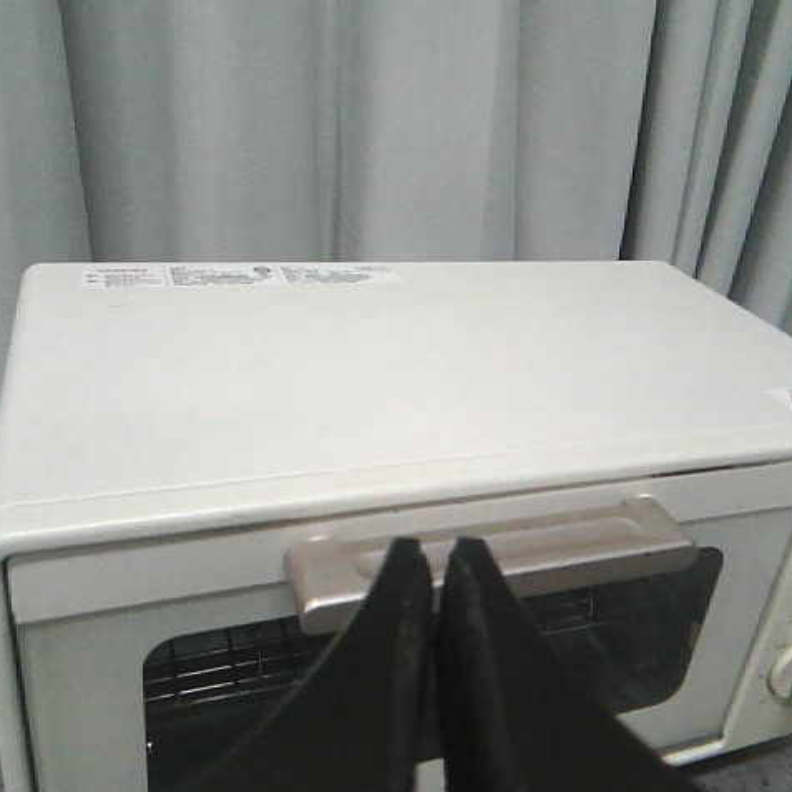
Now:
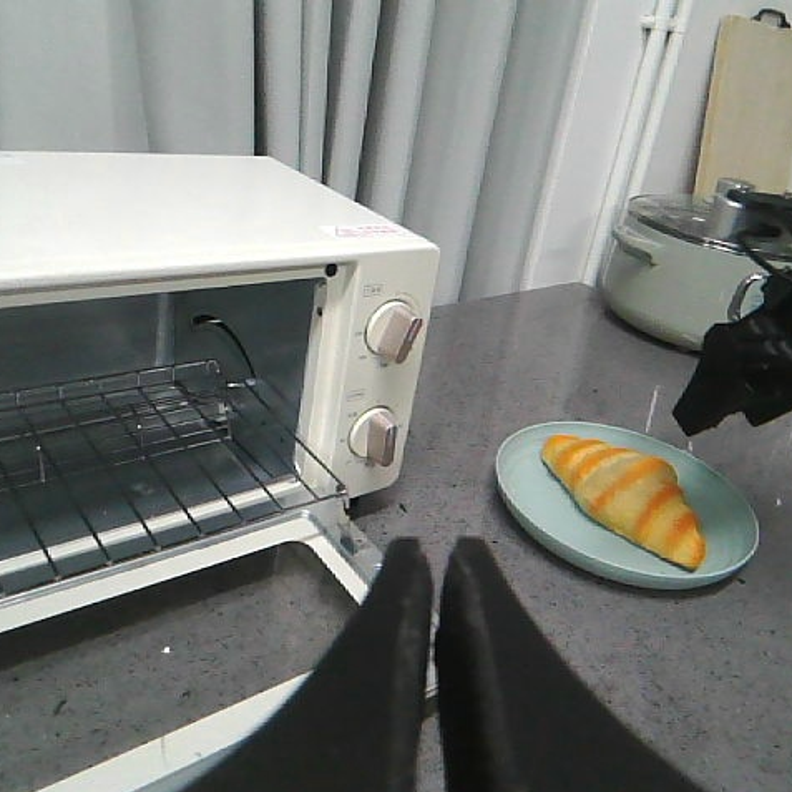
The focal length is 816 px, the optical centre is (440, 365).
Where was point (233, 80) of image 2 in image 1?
[613, 162]
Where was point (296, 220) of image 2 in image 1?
[730, 376]
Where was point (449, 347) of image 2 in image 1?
out of view
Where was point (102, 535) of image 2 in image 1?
hidden
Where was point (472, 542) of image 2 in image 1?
on the gripper
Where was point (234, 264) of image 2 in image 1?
[673, 465]
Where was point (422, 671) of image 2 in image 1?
on the gripper
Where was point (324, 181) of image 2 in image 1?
[696, 271]
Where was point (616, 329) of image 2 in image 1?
out of view
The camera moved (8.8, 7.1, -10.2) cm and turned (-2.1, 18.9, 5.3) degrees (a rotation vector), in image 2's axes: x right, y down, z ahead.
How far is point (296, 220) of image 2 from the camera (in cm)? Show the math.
In image 1: (730, 376)
Lens distortion: small
Corrected for the turn = (730, 376) rotated by (2.1, -18.9, -5.3) degrees = (448, 333)
Shift in x = 448 - 296 = 152 px
Pixels from centre = 448 - 440 = 8 px
Depth = (focal length · move right - pixels from centre · move ahead) / shift = (816 · 8.8 - 8 · (-10.2)) / 152 = (7180.8 - (-81.6)) / 152 = 7262.4 / 152 = 47.8 cm
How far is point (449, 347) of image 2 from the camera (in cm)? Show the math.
In image 1: out of view, so can't triangulate
Depth by eye ≈ 84.1 cm
